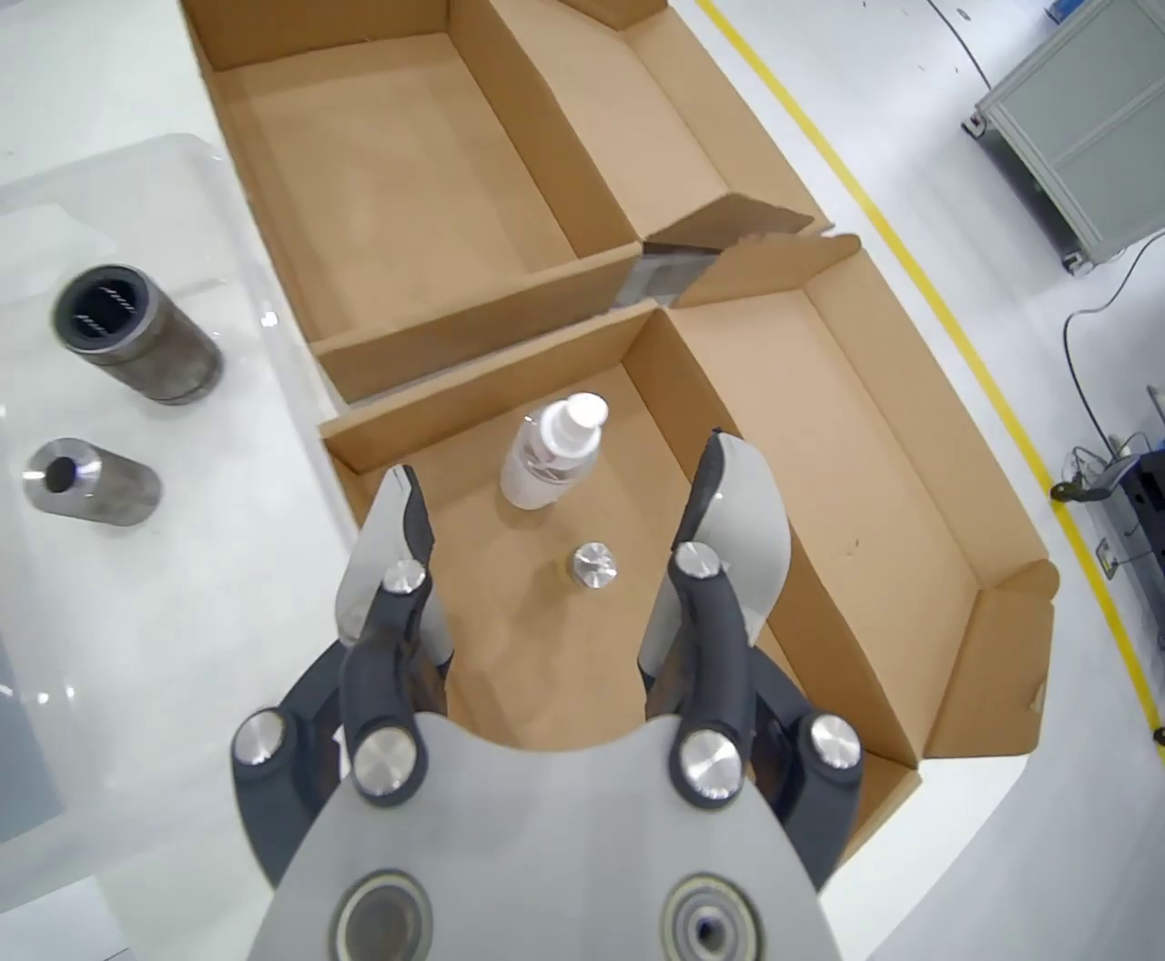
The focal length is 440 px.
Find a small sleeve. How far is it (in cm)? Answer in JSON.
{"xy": [89, 479], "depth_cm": 19.7}
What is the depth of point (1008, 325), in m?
1.388
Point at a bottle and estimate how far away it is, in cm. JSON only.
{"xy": [551, 453], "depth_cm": 18.5}
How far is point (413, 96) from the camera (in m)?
0.345
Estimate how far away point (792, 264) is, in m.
0.316
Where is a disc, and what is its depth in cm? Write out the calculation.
Position in the image: (595, 562)
Endpoints: (576, 548), (610, 582)
Apparent size = sqrt((610 - 576)^2 + (582 - 548)^2) = 48 px
True size ≈ 2.7 cm
Distance = focal length * true size / apparent size = 440 * 2.7 / 48 = 24.8 cm
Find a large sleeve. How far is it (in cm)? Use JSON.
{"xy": [136, 333], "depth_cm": 19.9}
